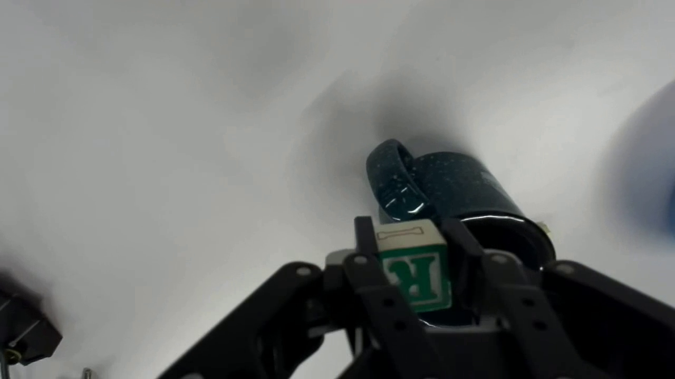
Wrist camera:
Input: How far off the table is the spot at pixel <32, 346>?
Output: 2.8 centimetres
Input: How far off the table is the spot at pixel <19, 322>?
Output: 2.4 centimetres
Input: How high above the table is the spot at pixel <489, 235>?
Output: 9.6 centimetres
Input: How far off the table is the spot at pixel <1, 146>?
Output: 0.0 centimetres
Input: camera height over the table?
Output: 26.6 centimetres
